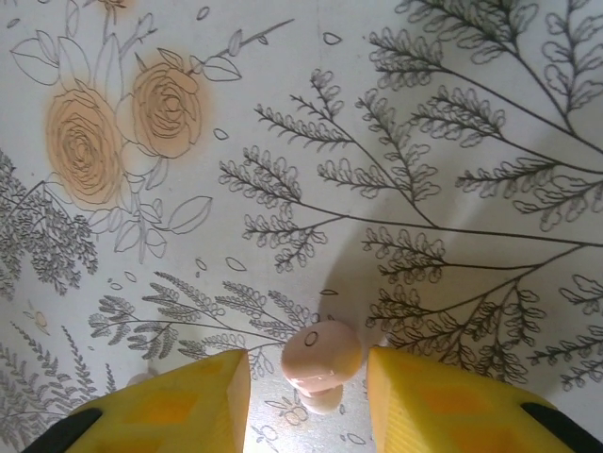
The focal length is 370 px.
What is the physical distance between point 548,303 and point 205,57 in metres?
0.099

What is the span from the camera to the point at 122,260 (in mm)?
130

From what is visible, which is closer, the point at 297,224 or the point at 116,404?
the point at 116,404

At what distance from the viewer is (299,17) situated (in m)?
0.082

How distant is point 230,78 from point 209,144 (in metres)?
0.019

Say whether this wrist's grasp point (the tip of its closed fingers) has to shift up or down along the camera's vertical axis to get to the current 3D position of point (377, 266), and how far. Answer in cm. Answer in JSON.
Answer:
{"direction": "up", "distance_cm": 2.6}

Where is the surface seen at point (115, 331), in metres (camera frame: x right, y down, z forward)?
(-0.074, 0.041, 0.143)

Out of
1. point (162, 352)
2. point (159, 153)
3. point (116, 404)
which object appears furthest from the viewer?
point (162, 352)

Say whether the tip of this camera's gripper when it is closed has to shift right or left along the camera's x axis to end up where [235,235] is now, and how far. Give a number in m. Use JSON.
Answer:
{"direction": "left", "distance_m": 0.021}

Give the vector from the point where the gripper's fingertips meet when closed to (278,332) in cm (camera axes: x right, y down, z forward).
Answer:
(-0.9, -0.5, 1.4)

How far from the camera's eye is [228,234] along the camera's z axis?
4.18 inches

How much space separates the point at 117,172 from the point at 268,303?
0.066 m

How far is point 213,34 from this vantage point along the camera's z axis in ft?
0.304

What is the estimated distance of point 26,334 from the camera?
6.91 inches

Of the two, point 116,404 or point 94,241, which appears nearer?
point 116,404

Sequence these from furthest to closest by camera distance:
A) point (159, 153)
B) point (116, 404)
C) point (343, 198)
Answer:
point (159, 153) → point (343, 198) → point (116, 404)

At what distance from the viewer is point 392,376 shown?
74 mm

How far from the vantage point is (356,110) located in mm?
82

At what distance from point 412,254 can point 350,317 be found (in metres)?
0.024

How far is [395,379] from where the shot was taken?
7.2cm

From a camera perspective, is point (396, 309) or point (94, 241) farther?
point (94, 241)

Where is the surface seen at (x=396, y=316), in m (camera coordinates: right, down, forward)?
(0.022, 0.022, 0.090)

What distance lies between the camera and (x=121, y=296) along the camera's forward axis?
13.6 centimetres

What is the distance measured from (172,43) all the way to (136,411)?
0.089m

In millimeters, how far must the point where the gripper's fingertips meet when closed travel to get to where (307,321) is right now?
13

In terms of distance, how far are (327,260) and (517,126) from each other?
51mm

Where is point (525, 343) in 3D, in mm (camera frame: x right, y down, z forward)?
(48, 25, 78)
